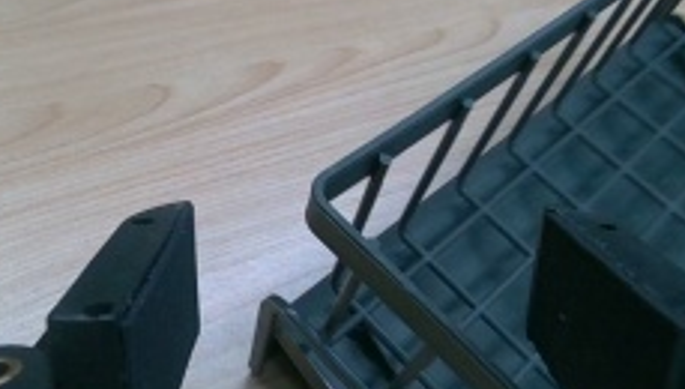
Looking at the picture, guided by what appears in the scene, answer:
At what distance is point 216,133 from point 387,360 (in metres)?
0.111

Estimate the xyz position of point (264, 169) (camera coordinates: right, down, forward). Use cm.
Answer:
(-3.1, -1.0, 25.2)

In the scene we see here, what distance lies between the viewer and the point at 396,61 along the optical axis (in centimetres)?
30.2

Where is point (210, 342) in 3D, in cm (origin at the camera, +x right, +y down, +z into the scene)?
(-4.3, 4.9, 21.0)

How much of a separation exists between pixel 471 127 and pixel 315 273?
102mm

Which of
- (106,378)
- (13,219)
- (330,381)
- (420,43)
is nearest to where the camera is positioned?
(106,378)

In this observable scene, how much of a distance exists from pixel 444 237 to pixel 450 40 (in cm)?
12.1

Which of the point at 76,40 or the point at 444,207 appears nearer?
the point at 444,207

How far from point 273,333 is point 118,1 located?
6.95 inches

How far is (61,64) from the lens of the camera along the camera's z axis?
258 mm

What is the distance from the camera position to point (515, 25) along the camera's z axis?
0.334 metres

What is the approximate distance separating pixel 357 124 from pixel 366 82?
0.025m

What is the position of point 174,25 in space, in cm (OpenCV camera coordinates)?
(-7.4, -7.4, 28.4)

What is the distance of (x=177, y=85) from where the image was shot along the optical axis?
26.6 cm

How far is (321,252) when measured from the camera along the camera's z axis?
237 mm

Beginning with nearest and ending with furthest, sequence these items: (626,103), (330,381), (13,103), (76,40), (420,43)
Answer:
(330,381) < (13,103) < (76,40) < (626,103) < (420,43)

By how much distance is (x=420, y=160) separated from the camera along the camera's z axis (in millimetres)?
270

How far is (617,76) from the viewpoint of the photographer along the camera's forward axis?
302 mm

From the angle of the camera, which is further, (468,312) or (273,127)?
(273,127)

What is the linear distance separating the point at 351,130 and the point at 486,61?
8.5 cm

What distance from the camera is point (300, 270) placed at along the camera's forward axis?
23.2 cm

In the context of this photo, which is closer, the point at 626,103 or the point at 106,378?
the point at 106,378

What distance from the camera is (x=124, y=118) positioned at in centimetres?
25.1
